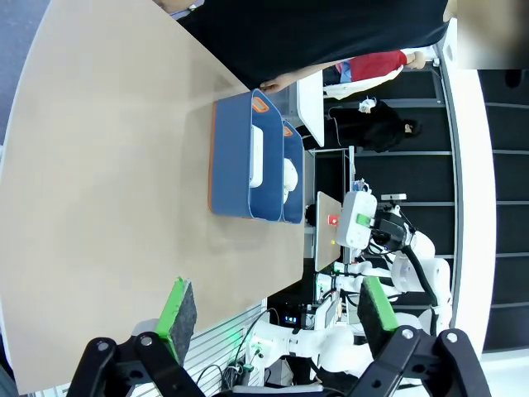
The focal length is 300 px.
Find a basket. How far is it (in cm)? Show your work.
Position in the image: (231, 165)
Edges: (245, 217), (249, 93)
Span in pixels = sqrt((249 - 245)**2 + (217 - 93)**2) = 124 px
True span ~ 25.2 cm
Distance from the camera = focal length * true span / span in pixels = 300 * 25.2 / 124 = 61.0 cm
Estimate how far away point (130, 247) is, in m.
0.406
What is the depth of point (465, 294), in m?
3.371
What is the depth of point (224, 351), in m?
0.917
